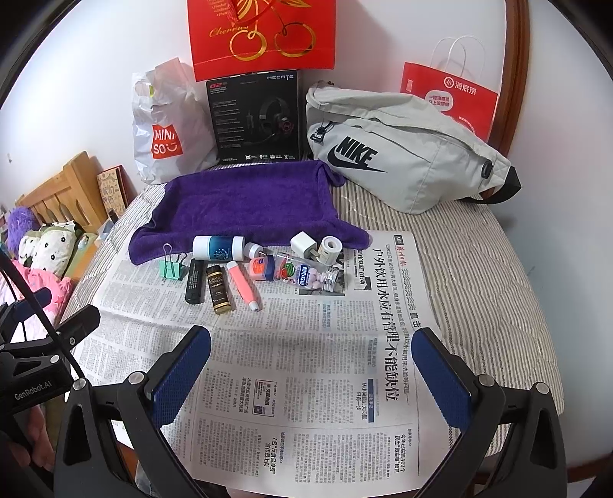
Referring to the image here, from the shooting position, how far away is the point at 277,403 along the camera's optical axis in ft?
0.686

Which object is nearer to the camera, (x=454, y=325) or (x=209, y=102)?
(x=454, y=325)

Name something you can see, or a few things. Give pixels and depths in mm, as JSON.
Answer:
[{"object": "red paper bag", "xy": [448, 95], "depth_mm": 355}, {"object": "Nike bag", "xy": [402, 153], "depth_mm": 345}]

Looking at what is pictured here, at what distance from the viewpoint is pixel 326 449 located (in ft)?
0.587

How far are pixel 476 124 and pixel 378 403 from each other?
61.1 centimetres

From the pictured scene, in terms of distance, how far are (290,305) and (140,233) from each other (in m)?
0.295

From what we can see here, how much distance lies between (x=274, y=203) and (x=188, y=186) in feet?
0.710

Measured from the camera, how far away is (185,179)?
45.3 cm

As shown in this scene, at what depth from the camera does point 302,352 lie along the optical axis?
24.6cm

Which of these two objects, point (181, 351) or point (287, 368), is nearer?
point (181, 351)

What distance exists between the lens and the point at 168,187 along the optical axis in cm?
43.7

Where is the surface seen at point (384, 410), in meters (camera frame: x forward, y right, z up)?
(0.203, 0.077, -0.157)

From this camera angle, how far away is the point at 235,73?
365mm

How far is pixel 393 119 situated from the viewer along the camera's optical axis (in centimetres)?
35.5

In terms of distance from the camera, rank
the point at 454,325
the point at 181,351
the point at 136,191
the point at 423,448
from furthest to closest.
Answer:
the point at 136,191
the point at 454,325
the point at 423,448
the point at 181,351

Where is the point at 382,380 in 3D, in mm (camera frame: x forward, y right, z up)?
(225, 77, -130)

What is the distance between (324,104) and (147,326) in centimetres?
48.6

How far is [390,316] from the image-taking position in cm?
27.5
